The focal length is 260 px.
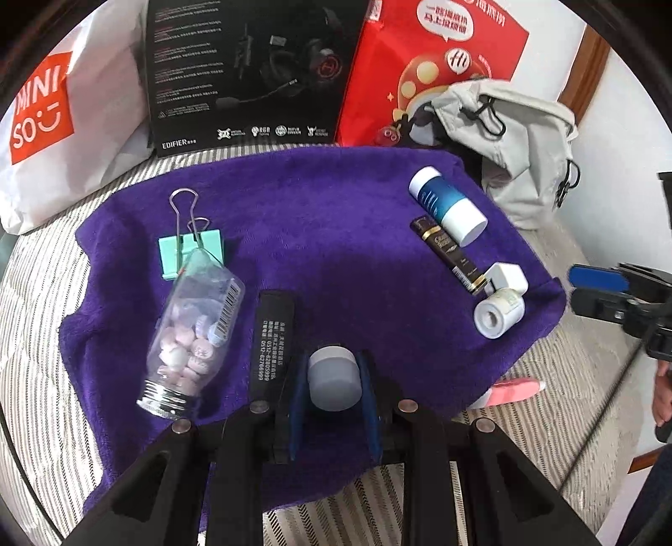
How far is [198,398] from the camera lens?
0.097 metres

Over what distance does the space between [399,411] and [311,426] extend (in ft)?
0.191

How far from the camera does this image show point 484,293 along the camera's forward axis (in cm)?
18.5

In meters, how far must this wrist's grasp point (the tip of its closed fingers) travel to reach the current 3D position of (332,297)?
0.041

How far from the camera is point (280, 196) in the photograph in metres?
0.193

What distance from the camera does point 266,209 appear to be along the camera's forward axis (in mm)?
186

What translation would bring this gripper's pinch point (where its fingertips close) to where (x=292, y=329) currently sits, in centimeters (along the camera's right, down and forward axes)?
(-2.0, -1.5, 0.0)

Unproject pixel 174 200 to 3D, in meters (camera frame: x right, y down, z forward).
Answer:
(-0.114, -0.066, 0.153)

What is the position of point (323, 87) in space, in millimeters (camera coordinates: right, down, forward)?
(-9, -212, 206)

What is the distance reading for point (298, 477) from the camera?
3.92 inches

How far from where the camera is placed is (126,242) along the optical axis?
0.410 feet

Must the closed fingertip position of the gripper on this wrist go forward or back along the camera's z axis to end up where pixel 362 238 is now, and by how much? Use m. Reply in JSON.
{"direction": "forward", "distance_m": 0.058}

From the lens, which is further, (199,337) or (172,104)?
(172,104)

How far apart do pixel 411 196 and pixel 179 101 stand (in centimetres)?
25.4

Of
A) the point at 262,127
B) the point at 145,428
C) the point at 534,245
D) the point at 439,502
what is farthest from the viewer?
the point at 534,245

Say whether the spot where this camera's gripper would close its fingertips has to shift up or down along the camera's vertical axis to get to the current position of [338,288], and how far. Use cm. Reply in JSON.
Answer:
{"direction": "up", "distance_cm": 3.7}

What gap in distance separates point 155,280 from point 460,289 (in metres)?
0.217

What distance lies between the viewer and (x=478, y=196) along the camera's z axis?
221 millimetres

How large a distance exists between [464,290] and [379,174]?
13.1 cm

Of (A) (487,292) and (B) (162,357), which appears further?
(A) (487,292)

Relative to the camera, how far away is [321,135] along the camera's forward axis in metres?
0.261

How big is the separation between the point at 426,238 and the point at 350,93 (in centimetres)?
18.2

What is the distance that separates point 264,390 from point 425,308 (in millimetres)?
115

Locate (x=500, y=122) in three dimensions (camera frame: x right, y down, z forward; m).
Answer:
(0.164, -0.166, 0.171)

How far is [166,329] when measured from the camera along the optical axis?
9.3 centimetres

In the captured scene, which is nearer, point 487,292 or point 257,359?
point 257,359

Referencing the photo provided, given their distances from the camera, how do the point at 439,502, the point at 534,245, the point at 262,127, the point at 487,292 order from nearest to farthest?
1. the point at 439,502
2. the point at 487,292
3. the point at 262,127
4. the point at 534,245
